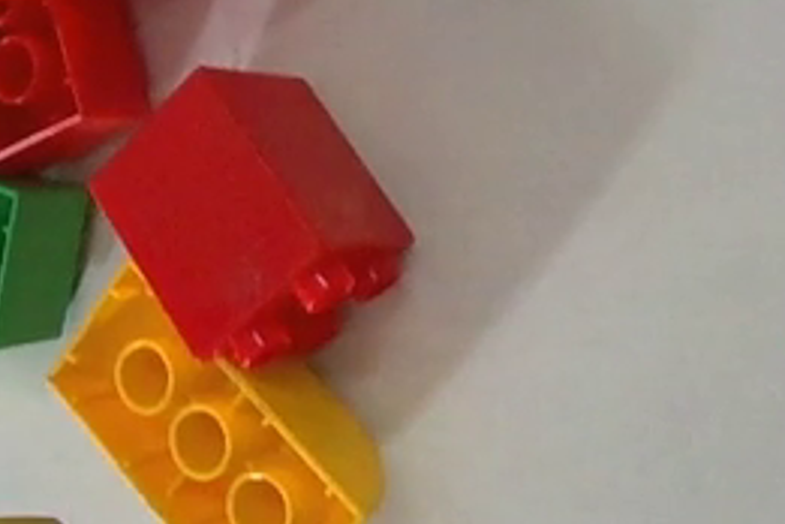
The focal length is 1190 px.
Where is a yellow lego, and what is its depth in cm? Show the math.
Position in the image: (221, 453)
Endpoints: (144, 499), (285, 367)
Size in the image = √((285 − 144)² + (499 − 367)²) = 193 px
Physical size ≈ 3.5 cm
Depth = focal length × physical size ÷ size in the image = 1190 × 3.5 ÷ 193 = 21.6 cm
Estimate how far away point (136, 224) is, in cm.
19.9
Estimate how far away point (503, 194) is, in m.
0.20
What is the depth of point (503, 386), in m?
0.20
